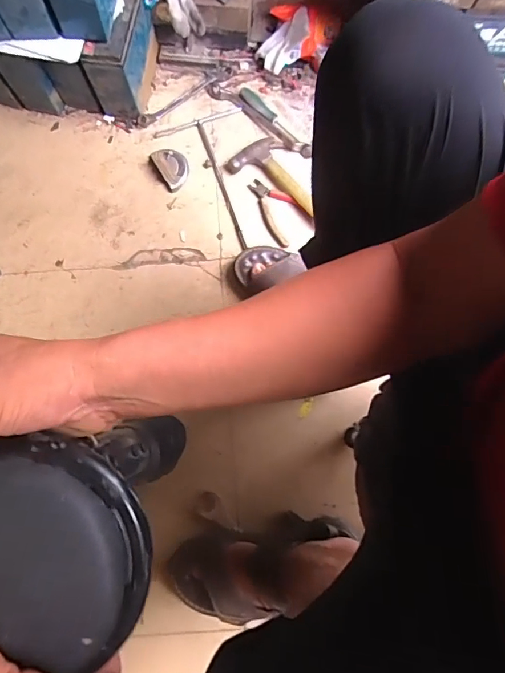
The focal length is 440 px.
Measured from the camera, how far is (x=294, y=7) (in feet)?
2.734

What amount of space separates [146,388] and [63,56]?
705 millimetres

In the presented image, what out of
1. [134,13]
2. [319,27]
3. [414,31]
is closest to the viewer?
[414,31]

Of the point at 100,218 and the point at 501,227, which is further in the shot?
the point at 100,218

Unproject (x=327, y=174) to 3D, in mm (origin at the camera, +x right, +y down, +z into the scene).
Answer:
(63, -142, 368)

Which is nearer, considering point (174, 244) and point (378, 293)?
point (378, 293)

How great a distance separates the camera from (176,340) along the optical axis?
0.955 feet

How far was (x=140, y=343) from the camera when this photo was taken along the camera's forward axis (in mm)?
282

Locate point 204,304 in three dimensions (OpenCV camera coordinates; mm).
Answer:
(-94, -69, 836)

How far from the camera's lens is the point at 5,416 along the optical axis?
9.93 inches

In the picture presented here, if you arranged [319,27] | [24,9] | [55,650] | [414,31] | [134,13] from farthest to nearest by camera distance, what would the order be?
[319,27]
[134,13]
[24,9]
[414,31]
[55,650]

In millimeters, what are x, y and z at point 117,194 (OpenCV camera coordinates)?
(-271, -289, 838)

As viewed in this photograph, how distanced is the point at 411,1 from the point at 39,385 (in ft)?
1.195

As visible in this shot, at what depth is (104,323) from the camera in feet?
2.675

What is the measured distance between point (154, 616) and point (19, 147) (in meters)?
0.893

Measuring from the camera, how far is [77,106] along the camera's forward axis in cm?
85.8

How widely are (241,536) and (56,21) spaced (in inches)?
35.09

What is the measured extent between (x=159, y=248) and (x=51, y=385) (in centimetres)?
60.6

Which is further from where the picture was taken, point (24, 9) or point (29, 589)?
point (24, 9)

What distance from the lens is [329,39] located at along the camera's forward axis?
2.820ft

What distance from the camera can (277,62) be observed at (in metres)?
0.861

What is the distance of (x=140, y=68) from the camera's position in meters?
0.830

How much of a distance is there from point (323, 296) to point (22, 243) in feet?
2.366
